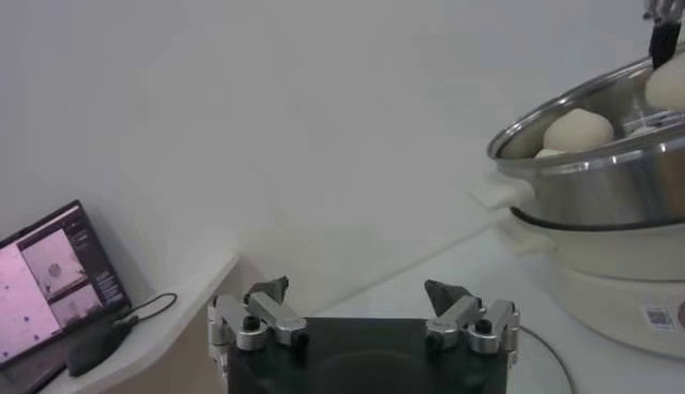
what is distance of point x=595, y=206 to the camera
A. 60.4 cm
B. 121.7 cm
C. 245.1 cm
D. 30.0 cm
D. 30.0 cm
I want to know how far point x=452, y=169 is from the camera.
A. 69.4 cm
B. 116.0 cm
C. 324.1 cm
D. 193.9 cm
A. 69.4 cm
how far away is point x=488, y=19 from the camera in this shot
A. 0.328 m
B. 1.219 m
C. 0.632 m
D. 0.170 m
C. 0.632 m
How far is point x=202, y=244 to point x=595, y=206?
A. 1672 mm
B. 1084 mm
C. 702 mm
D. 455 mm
C. 702 mm
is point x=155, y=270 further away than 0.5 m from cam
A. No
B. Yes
B. Yes
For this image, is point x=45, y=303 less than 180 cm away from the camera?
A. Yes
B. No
A. Yes
